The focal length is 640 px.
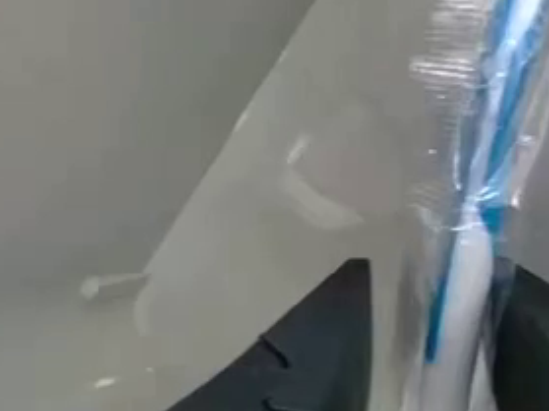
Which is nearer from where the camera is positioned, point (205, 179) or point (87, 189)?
point (87, 189)

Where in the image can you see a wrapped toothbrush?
[469, 207]

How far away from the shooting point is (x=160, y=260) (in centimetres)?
17.7

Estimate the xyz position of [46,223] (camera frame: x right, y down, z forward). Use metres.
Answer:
(-0.047, 0.004, 0.145)

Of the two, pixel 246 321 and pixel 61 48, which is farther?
pixel 246 321

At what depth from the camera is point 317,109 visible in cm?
15.7

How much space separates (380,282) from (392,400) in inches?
1.08

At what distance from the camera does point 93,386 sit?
15.8 centimetres

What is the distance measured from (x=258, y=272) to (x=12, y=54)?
0.078 m

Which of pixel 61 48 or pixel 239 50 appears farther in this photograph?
pixel 239 50

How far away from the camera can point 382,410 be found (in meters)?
0.149

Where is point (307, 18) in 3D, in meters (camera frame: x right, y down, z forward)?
(0.009, -0.046, 0.157)

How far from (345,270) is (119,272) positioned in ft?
0.292

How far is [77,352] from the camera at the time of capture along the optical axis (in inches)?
6.30

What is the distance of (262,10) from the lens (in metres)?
0.146

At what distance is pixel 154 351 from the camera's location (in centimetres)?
17.4

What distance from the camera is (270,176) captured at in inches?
6.42
